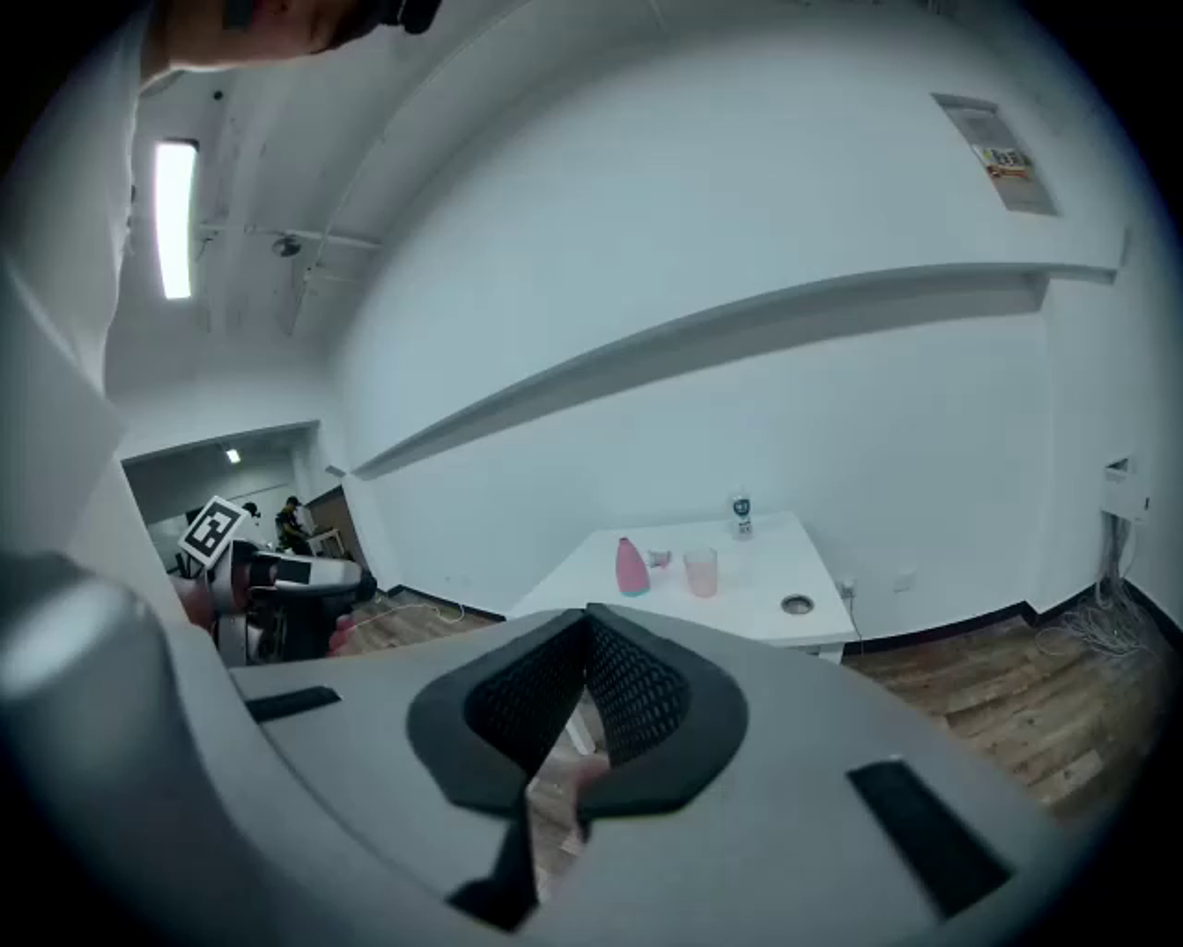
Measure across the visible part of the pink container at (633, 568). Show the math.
Actual size: about 14.9 cm
Opposite edges: (626, 536), (635, 595)
Apparent size = sqrt((635 - 626)^2 + (595 - 536)^2) = 60 px
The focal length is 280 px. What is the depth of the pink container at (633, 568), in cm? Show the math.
Distance = focal length * actual size / apparent size = 280 * 14.9 / 60 = 69.5 cm
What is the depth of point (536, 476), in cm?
139.7
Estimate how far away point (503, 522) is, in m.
1.607
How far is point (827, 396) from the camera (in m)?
0.735
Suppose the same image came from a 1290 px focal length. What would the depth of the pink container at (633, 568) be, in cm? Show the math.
Distance = focal length * actual size / apparent size = 1290 * 14.9 / 60 = 320.4 cm
